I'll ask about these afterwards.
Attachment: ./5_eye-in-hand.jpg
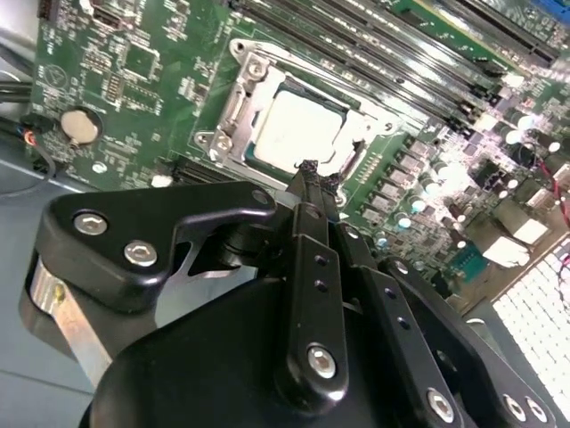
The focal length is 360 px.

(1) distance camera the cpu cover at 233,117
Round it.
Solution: 20 cm
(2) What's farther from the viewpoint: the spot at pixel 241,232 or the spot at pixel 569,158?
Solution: the spot at pixel 569,158
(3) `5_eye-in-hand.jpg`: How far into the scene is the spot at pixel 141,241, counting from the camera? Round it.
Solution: 7 cm
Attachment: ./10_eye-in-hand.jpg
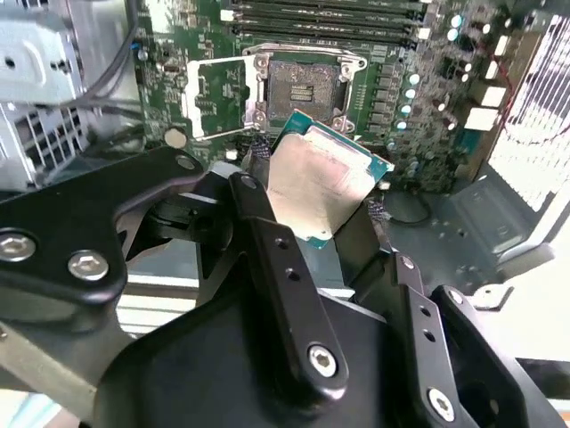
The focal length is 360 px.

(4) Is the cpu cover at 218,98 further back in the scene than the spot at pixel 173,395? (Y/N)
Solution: Y
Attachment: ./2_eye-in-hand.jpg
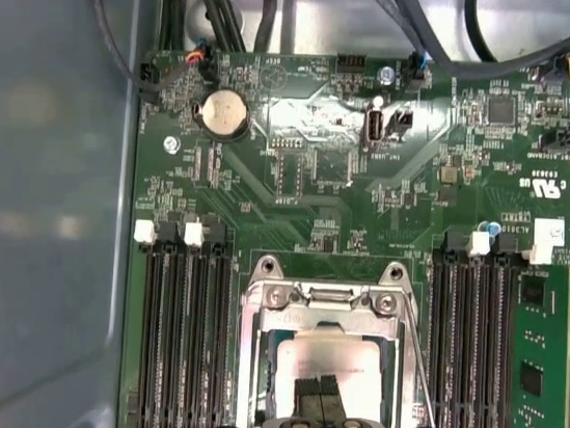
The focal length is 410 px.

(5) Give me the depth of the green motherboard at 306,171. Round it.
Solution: 18 cm
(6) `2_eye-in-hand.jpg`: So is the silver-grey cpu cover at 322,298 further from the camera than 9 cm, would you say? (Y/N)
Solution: Y
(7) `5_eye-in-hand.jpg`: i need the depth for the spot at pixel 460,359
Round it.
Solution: 9 cm
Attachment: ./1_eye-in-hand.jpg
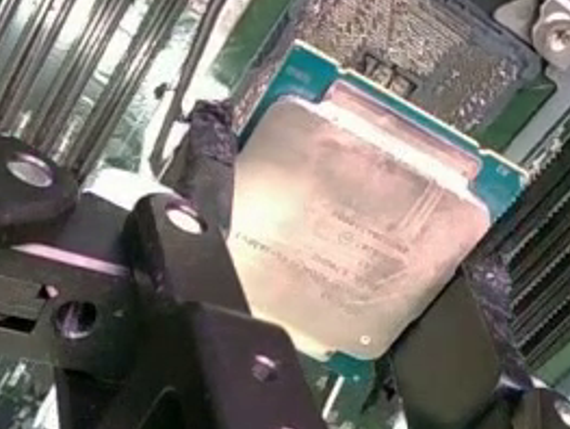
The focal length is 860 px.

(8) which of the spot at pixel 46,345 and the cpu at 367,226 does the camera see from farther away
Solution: the cpu at 367,226
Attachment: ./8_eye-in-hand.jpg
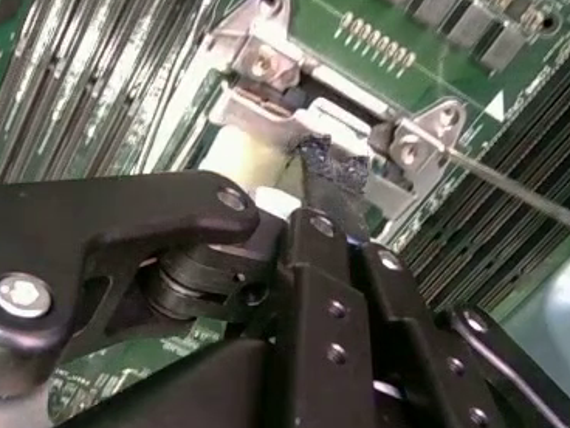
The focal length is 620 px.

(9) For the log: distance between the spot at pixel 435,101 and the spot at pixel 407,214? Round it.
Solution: 3 cm
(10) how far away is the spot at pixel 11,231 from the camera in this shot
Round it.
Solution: 8 cm
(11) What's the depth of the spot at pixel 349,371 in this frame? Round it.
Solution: 8 cm
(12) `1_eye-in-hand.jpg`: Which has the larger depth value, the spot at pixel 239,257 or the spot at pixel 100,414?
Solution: the spot at pixel 239,257
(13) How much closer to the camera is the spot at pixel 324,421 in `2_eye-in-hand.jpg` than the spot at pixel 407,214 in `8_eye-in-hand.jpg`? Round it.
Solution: 6 cm
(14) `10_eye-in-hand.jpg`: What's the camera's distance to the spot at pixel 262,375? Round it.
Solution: 6 cm
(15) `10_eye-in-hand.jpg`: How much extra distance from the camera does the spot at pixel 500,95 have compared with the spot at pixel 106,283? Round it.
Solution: 22 cm
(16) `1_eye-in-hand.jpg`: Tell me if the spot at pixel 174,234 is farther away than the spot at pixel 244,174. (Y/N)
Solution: N
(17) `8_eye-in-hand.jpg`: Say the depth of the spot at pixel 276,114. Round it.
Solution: 16 cm
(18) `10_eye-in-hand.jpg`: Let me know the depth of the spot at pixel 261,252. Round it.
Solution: 8 cm
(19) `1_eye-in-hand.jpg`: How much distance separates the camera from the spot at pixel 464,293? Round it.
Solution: 15 cm
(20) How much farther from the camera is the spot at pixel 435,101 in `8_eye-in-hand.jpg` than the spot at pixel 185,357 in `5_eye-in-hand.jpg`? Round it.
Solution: 10 cm
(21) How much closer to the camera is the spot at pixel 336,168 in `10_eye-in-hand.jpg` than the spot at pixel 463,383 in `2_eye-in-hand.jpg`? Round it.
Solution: 3 cm
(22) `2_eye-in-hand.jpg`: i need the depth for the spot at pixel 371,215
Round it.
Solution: 18 cm
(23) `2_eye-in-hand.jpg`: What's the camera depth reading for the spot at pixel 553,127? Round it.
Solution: 18 cm
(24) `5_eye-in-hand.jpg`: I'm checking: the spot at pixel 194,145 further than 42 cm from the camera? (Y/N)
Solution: N
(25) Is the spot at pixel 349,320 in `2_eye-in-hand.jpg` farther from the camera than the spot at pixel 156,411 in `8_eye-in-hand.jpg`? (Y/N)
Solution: Y
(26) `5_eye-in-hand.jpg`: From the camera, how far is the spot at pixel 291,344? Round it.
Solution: 6 cm
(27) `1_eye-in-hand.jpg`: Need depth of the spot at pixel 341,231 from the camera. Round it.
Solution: 14 cm
